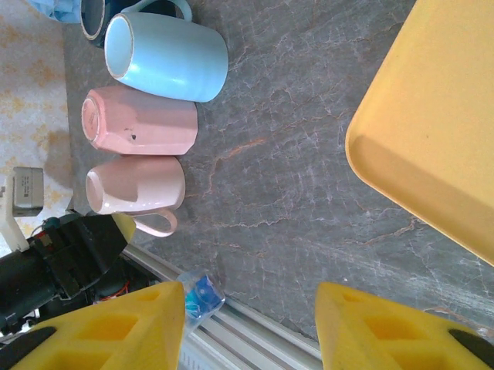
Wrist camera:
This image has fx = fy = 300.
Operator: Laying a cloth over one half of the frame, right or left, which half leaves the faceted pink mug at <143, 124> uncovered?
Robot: Right
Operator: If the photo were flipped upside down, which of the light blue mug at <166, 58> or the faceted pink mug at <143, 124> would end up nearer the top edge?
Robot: The faceted pink mug
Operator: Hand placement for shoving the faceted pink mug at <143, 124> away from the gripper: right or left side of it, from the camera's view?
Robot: Right
